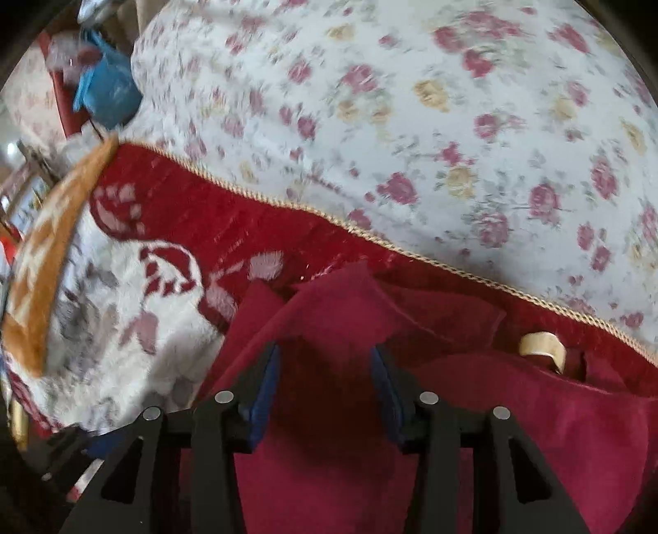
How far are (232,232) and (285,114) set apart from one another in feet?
0.425

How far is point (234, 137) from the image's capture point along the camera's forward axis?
23.3 cm

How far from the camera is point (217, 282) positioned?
0.643 ft

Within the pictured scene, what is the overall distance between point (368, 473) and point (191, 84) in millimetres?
428

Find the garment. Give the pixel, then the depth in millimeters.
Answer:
(354, 452), 95 millimeters

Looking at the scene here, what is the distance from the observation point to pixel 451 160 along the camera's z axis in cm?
14.3

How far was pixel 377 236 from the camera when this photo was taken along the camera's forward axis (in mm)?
218

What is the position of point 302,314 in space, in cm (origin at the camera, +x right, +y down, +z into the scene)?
(-1.2, 1.7, 13.2)

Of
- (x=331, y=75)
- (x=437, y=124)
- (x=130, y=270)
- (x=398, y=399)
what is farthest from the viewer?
(x=130, y=270)

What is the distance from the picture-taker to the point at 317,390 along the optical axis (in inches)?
4.53

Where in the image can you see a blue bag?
(107, 95)

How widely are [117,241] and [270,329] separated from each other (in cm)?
26.6

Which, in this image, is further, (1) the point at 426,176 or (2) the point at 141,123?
(2) the point at 141,123

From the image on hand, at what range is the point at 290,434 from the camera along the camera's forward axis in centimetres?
10.3

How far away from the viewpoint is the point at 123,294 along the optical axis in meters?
0.237

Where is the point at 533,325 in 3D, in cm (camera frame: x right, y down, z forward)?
(16.1, 3.3, 14.4)

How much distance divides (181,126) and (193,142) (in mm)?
44

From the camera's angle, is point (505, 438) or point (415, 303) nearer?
point (505, 438)

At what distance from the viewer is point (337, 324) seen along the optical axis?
0.131m

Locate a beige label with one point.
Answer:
(543,349)
